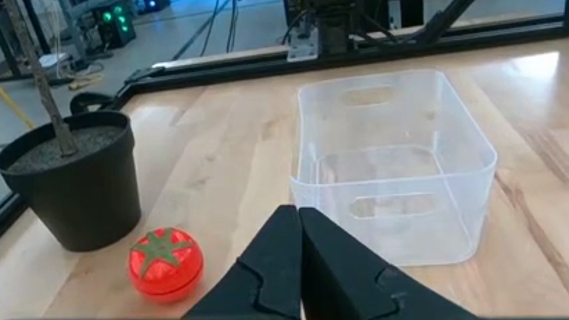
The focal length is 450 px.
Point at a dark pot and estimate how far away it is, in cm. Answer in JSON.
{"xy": [80, 194], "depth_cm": 37.4}
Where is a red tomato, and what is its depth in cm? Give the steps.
Location: (166, 254)
Edge pixels: (129, 265), (202, 265)
Span in the image = 202 - 129 = 73 px
Physical span ≈ 5.3 cm
Depth = focal length * physical span / span in the image = 450 * 5.3 / 73 = 32.7 cm
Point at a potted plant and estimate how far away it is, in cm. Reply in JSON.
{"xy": [65, 164], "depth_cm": 35.4}
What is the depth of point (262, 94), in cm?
68.3
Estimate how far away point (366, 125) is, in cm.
47.5
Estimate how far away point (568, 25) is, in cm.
67.2
